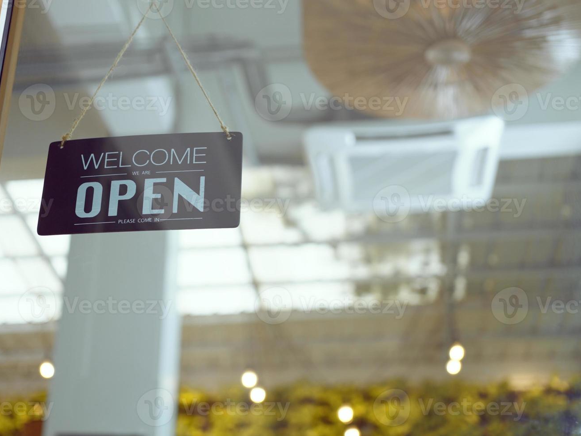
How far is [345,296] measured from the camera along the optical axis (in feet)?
17.1

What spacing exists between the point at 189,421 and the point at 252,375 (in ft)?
2.76

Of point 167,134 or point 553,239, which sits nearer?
point 167,134

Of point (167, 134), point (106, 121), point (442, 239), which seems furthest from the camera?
point (442, 239)

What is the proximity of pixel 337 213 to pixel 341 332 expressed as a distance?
99 cm

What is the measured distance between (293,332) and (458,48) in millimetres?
2965

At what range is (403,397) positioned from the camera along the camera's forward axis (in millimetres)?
4284

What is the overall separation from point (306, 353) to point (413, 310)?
118 cm

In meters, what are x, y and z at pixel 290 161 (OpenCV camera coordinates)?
(0.00, -0.40, 4.18)

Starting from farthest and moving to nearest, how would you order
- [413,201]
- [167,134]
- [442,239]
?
[442,239], [413,201], [167,134]

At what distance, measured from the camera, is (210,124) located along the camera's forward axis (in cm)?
138

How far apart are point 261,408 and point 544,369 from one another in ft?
6.76

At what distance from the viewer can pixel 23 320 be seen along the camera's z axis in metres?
1.87

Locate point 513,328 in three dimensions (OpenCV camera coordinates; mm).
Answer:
(1968, 970, 5221)

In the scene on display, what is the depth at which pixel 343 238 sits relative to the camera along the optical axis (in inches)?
207

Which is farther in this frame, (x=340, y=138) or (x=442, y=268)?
(x=442, y=268)

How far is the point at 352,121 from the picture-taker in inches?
151

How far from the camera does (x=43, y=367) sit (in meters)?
2.37

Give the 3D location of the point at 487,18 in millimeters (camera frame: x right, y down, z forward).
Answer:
(799, -805, 2398)

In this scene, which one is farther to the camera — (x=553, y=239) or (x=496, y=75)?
(x=553, y=239)

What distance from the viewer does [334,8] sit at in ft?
7.88

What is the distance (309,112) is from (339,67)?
4.28 ft

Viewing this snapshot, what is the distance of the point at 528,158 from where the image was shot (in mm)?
3930
